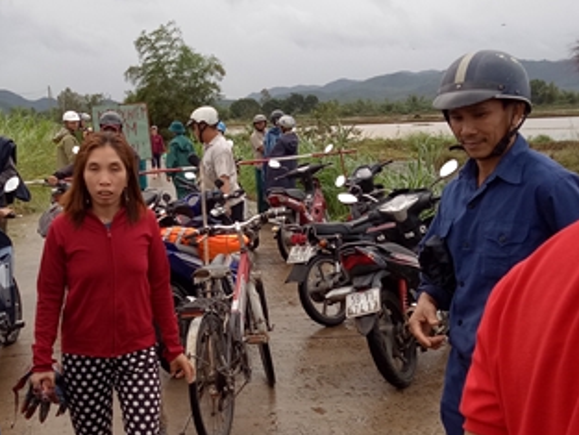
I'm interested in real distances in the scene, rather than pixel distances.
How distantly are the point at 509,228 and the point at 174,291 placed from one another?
11.1 ft

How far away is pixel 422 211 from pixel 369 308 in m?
1.60

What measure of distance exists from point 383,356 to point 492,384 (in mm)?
4074

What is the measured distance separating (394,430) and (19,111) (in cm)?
2039

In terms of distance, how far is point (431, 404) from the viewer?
509 centimetres

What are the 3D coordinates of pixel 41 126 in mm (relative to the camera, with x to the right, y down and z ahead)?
(-6467, -2361, 21520)

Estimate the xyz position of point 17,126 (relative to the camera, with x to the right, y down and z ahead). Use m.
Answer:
(-6.41, -2.14, 19.41)

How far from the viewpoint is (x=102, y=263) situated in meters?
3.02

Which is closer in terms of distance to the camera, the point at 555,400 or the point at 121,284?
the point at 555,400

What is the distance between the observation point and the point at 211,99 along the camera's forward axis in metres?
25.4

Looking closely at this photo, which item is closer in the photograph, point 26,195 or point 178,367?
point 178,367

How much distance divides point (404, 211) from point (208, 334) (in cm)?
232

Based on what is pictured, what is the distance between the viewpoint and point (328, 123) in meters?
17.1

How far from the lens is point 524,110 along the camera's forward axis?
2.70 meters

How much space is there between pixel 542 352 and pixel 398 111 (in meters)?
61.7

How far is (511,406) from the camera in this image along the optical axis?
1.15 metres

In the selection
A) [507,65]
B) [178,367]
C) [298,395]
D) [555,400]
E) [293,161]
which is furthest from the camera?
[293,161]

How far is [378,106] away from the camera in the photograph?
231 feet

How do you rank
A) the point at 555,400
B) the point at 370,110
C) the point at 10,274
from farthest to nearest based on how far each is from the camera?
the point at 370,110 → the point at 10,274 → the point at 555,400

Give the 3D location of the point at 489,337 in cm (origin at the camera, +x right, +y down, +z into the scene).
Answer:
(29, 17, 122)

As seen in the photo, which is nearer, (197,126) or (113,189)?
(113,189)

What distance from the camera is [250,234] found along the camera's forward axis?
202 inches

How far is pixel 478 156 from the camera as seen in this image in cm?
263
